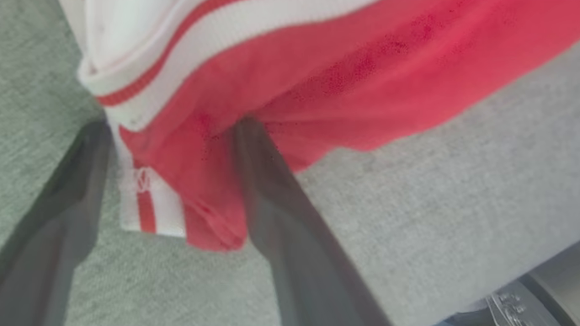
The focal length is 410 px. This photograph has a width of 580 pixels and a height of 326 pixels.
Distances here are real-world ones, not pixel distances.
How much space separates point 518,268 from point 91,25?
179mm

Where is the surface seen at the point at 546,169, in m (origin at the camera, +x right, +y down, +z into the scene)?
(0.078, 0.001, 0.147)

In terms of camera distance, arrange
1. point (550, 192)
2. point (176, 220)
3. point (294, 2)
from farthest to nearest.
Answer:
point (550, 192)
point (176, 220)
point (294, 2)

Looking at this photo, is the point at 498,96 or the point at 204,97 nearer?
the point at 204,97

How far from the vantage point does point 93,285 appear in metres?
0.112

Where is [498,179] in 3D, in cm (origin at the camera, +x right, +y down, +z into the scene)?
(6.2, 0.4, 14.2)

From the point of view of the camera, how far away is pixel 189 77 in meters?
0.084

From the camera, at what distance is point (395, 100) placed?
0.107m

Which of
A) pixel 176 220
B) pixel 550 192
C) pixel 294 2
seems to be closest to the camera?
pixel 294 2

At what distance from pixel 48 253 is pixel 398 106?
0.278 ft

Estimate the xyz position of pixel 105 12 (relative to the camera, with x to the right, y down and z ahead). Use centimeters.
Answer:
(-3.4, -2.8, 7.0)

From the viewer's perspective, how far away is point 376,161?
0.394 ft

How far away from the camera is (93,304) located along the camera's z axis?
116 mm

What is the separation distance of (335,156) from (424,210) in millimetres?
40

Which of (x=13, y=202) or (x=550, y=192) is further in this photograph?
(x=550, y=192)

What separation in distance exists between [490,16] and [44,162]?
0.358ft

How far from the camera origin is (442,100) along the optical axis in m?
0.112

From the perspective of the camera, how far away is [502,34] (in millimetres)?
107

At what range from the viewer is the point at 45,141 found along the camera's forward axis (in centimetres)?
8.5

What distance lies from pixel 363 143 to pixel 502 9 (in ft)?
0.145

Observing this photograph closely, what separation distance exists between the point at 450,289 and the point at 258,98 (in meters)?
0.119

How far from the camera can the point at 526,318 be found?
428mm

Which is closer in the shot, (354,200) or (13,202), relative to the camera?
(13,202)
